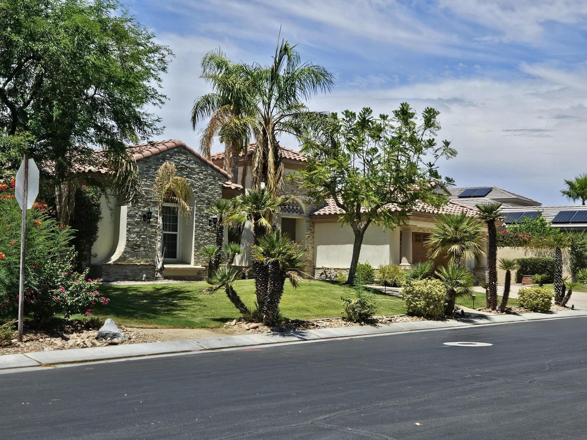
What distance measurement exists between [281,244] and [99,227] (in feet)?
33.4

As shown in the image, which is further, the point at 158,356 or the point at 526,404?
the point at 158,356

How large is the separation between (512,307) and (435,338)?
358 inches

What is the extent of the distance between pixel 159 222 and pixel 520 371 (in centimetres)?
1586

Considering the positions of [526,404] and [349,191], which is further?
[349,191]

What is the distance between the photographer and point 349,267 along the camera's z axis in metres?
29.1

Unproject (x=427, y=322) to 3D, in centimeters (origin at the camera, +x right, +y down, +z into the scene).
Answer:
(408, 313, 1784)

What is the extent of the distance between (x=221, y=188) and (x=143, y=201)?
3.82 metres

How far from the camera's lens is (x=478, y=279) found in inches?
1289

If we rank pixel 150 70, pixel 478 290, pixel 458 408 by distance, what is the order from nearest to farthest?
1. pixel 458 408
2. pixel 150 70
3. pixel 478 290

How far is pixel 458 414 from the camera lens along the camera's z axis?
23.2 ft

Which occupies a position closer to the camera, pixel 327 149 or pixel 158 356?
pixel 158 356

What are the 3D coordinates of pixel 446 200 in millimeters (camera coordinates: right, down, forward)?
(6385, -816, 24469)

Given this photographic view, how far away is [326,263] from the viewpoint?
1188 inches

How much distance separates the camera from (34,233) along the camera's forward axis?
12.6 m

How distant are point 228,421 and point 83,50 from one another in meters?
11.7

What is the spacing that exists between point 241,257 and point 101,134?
1071 centimetres

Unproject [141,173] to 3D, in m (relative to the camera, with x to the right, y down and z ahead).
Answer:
(-5.78, -1.78, 22.28)

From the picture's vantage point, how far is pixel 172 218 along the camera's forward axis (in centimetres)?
2417

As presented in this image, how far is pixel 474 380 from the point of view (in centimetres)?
916

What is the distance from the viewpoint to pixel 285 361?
1098 cm

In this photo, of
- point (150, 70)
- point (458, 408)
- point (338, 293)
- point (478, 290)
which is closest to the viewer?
point (458, 408)

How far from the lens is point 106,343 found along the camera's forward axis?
39.8ft
